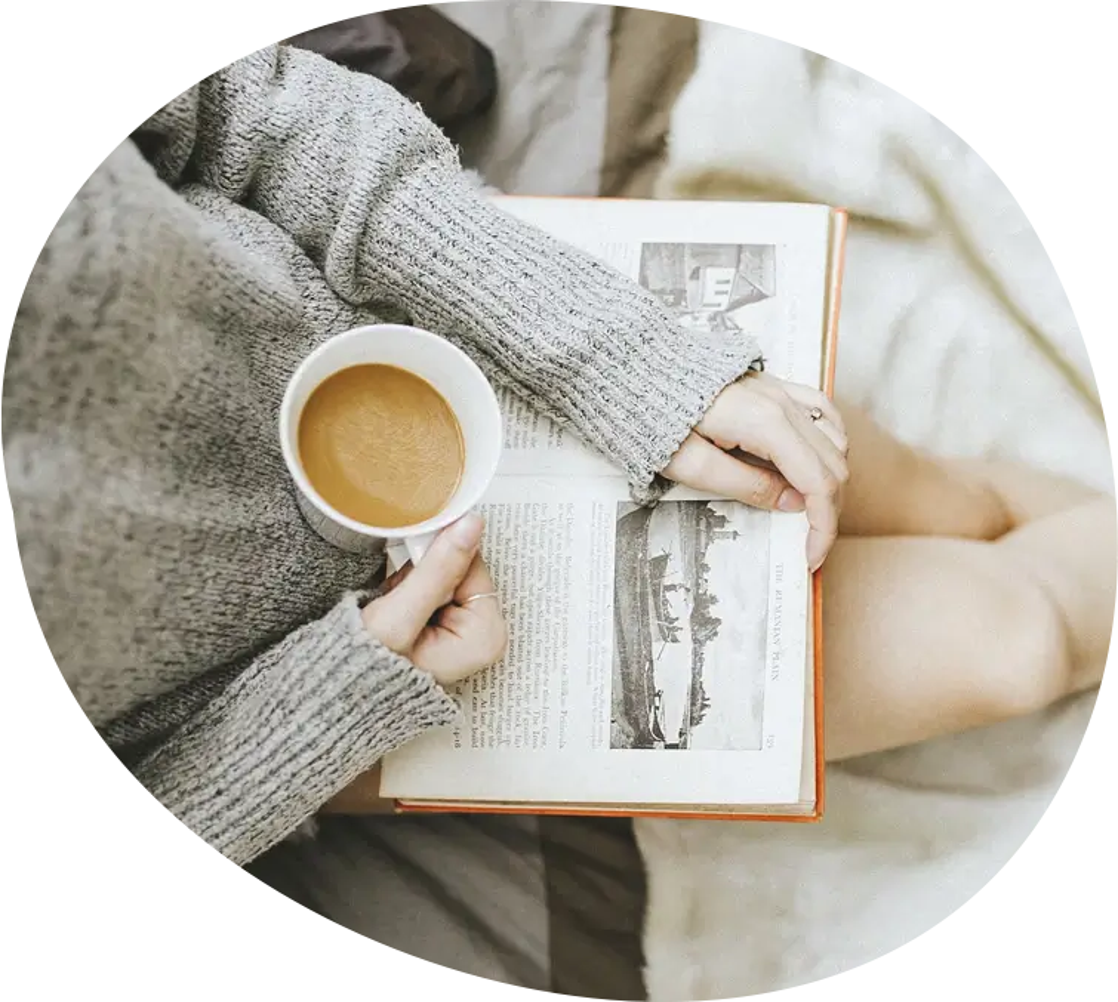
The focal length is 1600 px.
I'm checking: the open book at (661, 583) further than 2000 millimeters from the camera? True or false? False.
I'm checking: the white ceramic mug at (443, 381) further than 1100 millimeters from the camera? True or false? False.
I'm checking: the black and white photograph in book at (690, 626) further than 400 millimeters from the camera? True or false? True.
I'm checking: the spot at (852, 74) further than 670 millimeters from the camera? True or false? True.
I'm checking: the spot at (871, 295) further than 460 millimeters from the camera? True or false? True.
